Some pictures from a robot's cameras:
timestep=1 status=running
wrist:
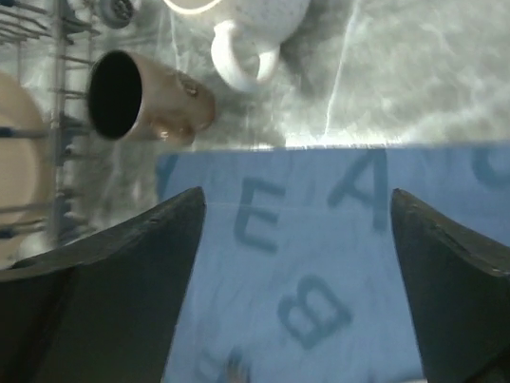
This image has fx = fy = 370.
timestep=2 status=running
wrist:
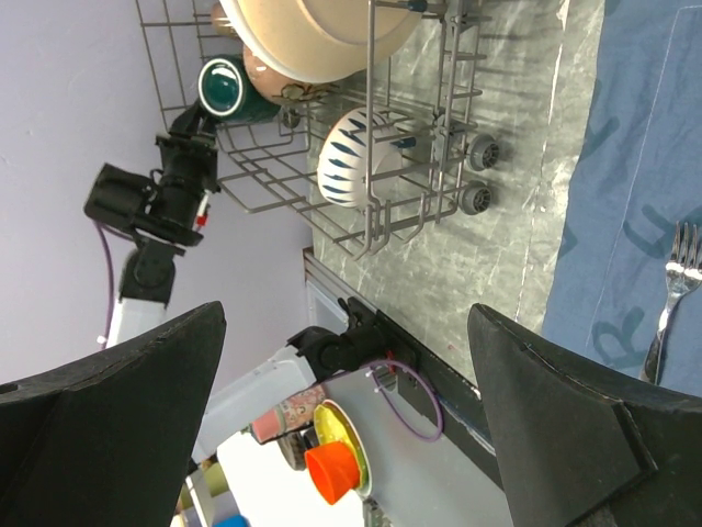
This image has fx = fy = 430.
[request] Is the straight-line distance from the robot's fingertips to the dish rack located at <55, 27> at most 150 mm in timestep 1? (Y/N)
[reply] N
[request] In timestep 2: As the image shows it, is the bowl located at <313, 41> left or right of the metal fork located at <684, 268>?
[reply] Left
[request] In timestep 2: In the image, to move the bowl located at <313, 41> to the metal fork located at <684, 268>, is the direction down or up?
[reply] Down
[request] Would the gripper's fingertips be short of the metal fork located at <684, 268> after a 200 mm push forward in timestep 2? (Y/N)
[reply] N
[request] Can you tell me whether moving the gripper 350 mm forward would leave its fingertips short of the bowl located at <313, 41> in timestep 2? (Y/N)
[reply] N
